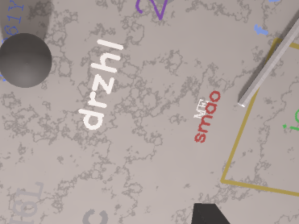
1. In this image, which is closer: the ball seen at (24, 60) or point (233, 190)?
The ball seen at (24, 60) is in front.
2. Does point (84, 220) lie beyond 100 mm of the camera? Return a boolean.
True
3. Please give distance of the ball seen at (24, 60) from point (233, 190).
Just about 206 mm.
